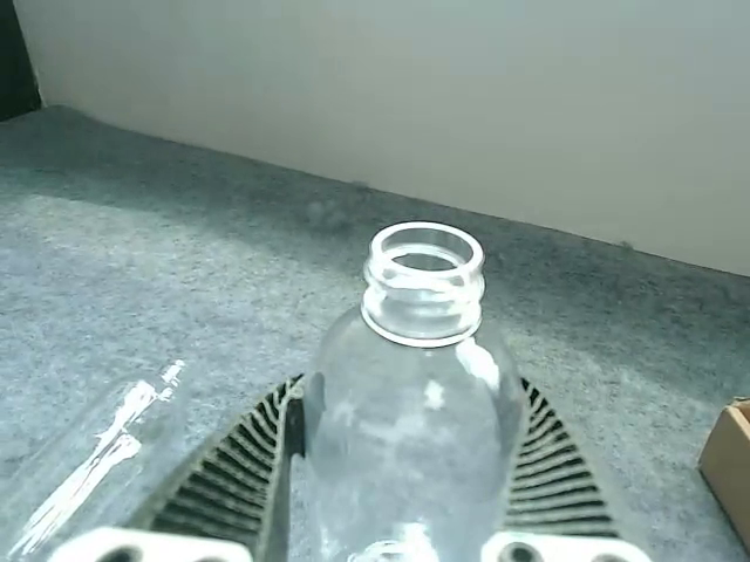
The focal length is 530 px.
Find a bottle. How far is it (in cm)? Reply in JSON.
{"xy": [415, 398], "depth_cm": 9.4}
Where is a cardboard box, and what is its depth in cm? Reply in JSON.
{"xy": [724, 457], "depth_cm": 23.8}
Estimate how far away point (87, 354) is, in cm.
30.6
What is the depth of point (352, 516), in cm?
10.5
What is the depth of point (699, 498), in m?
0.25
